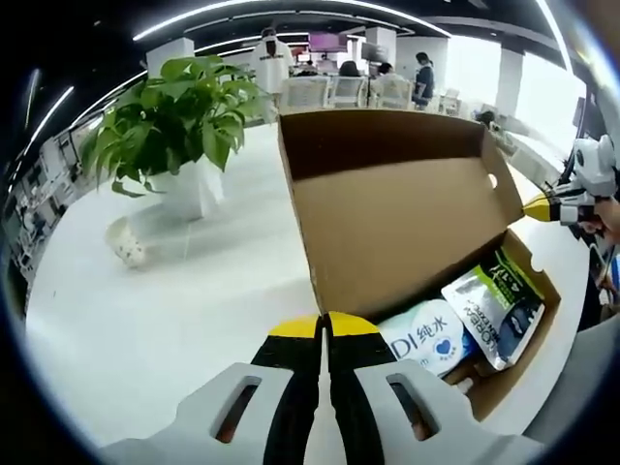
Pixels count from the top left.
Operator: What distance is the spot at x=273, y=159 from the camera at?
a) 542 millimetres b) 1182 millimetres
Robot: a
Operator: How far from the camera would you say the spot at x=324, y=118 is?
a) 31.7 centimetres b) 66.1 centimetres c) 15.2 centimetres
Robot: c
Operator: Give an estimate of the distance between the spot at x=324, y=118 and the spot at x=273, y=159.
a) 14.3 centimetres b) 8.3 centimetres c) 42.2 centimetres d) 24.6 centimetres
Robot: c
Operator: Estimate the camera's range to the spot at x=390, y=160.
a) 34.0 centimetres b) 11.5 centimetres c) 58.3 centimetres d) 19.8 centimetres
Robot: d
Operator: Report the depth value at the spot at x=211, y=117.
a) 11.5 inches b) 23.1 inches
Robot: a
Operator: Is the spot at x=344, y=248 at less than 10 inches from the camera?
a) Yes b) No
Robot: a
